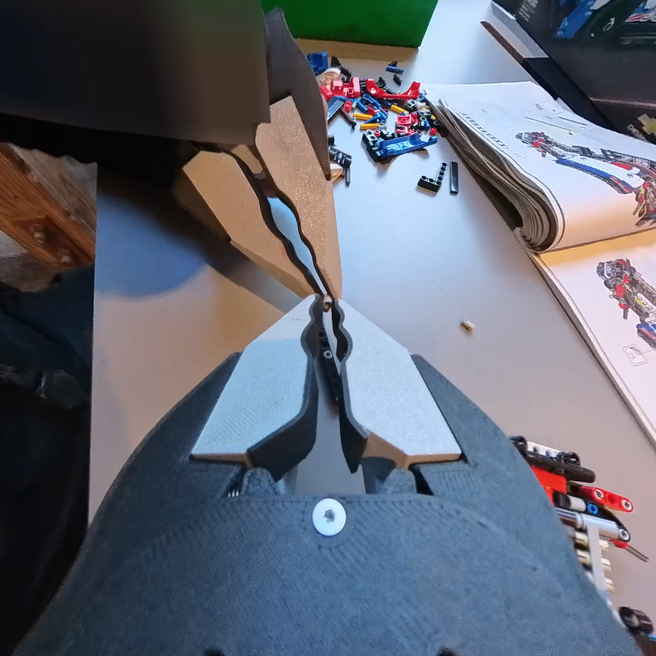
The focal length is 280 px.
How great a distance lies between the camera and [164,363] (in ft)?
0.617

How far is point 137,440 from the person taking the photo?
0.167 metres

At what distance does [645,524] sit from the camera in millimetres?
178

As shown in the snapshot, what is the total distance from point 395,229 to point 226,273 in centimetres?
16.0

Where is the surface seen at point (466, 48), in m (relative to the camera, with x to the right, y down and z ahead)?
(0.217, -0.437, 0.430)

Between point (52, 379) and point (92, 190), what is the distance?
1289 mm

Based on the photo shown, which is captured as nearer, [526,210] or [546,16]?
[526,210]

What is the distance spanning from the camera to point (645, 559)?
0.169 meters

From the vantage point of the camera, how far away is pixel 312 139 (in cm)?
13.2

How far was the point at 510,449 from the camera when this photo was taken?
6.6 cm

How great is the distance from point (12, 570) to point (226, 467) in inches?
8.69

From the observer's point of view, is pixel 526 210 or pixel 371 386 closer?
pixel 371 386

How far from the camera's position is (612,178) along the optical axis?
9.83 inches

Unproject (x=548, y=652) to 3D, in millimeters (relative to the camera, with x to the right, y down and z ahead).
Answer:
(29, 43, 37)

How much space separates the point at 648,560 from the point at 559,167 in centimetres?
30.8

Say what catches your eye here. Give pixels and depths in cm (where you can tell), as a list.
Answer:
- small pale pin (326, 303)
- open instruction book (568, 170): 25.6 cm
- black L-shaped beam (431, 183): 28.1 cm

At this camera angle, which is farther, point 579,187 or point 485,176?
point 485,176

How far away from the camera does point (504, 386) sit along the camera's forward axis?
0.208m
